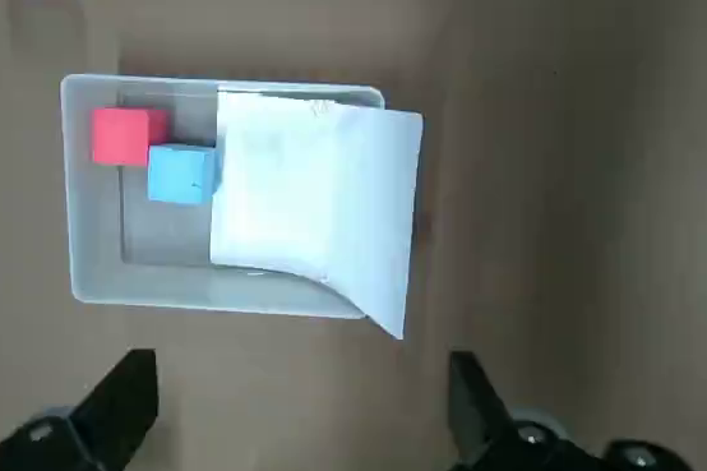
In the end effector's frame, what is the left/right and up/down move toward the blue block? left by 16.5 centimetres and up by 3.3 centimetres
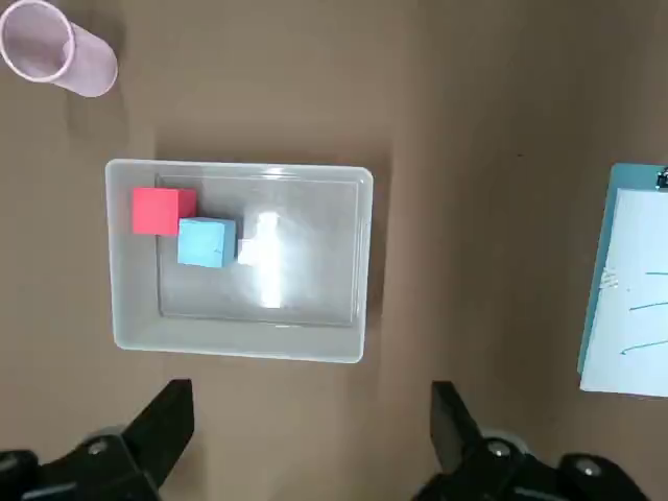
In the end effector's frame, what is the left/right and up/down move toward the blue block? left by 16.8 centimetres and up by 2.3 centimetres
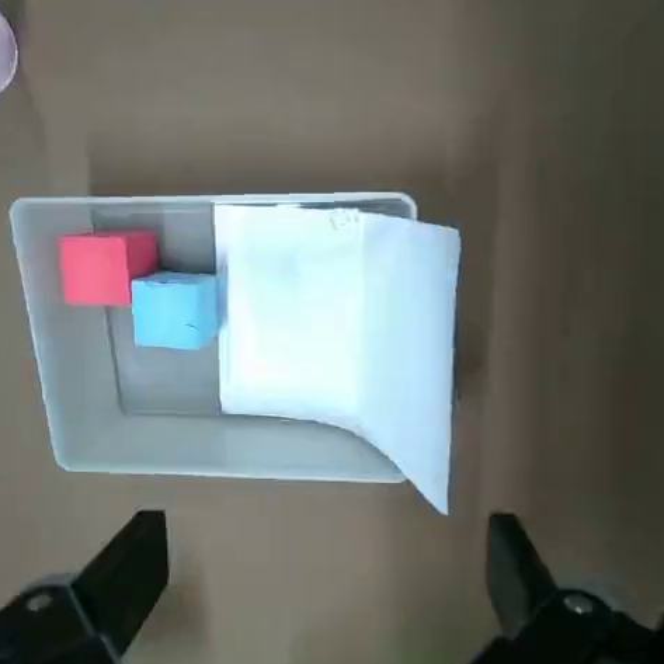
In the end effector's frame, what is the left/right and up/down move toward the red block at (98, 263)? left by 22.6 centimetres and up by 8.1 centimetres
